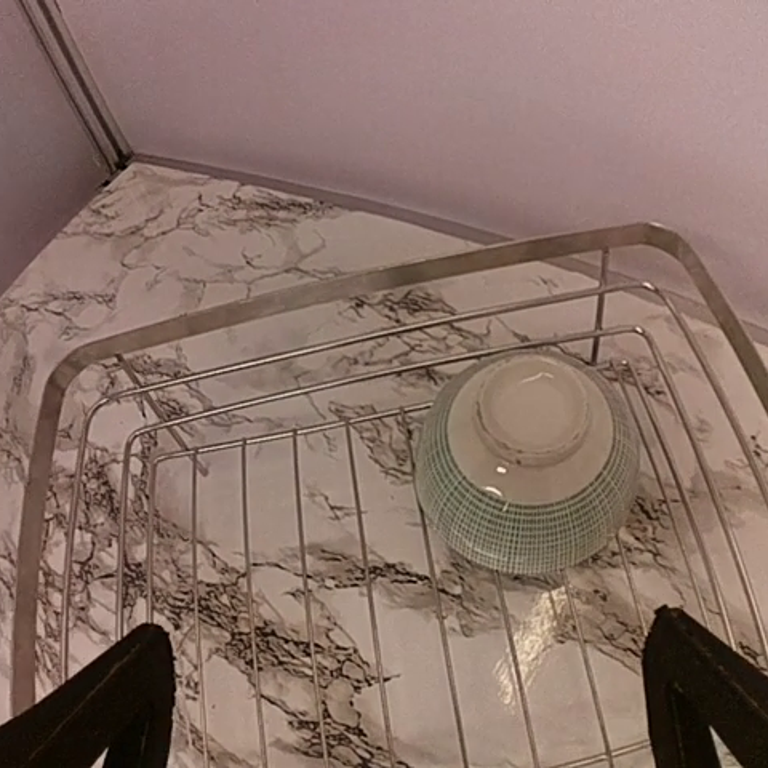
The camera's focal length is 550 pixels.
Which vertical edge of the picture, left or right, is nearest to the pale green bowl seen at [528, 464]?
right

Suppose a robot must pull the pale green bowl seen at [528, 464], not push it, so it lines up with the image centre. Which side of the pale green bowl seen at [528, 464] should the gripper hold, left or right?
left

